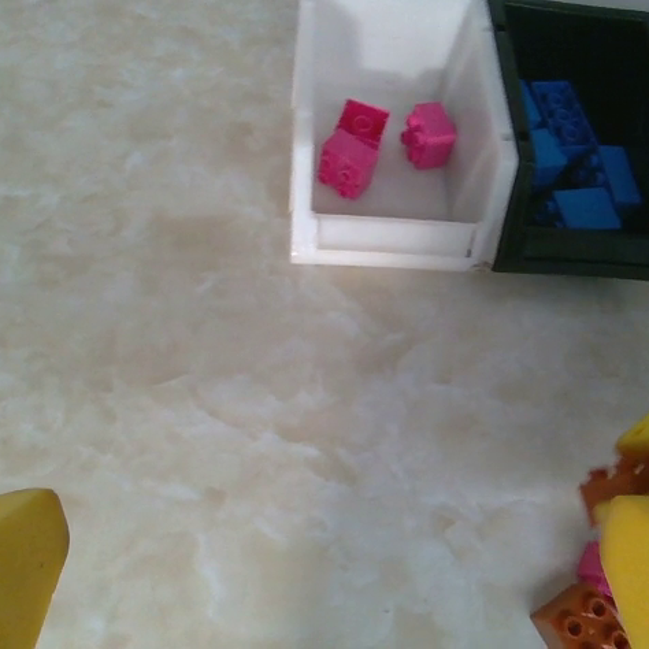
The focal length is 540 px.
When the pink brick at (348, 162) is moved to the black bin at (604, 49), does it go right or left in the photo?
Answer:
right
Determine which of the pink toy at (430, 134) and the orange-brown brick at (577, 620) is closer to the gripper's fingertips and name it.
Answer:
orange-brown brick
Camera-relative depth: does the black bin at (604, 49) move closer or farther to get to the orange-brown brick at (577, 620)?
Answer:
closer
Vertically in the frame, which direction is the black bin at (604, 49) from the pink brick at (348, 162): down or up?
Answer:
up
